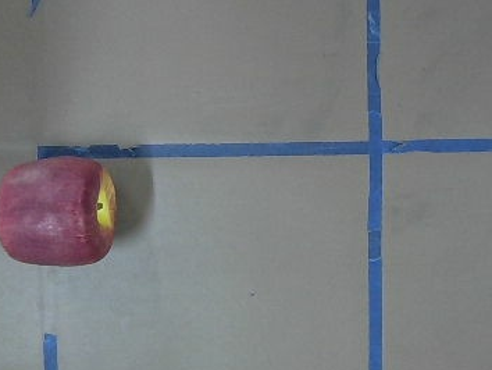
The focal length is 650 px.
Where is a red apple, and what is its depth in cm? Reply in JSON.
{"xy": [56, 203], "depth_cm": 41.1}
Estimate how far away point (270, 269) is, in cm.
48.4
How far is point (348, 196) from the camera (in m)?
0.480
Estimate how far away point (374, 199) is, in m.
0.480
